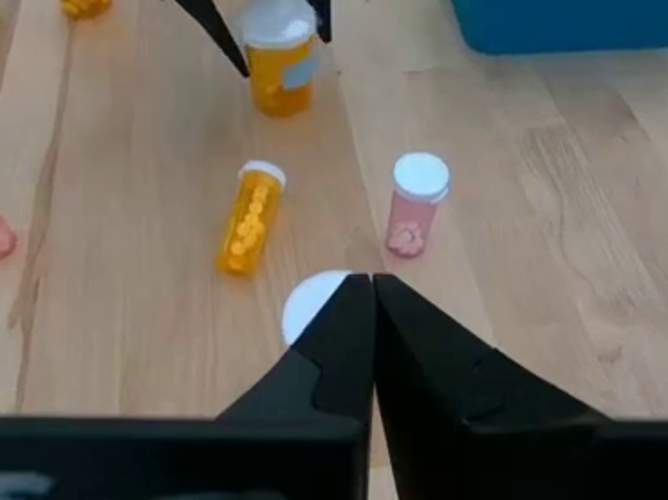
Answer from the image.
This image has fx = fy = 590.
> In order to align with the upright orange bottle at (x=282, y=55), should the arm translate left or right?
a) right
b) left
b
> Approach-axis distance from fingertips to the upright orange bottle at (x=282, y=55), please.
a) 7 in
b) 15 in
c) 10 in
d) 23 in
c
> Camera frame question: should the TCP go up or down to point at the upright orange bottle at (x=282, y=55)?
a) down
b) up
b
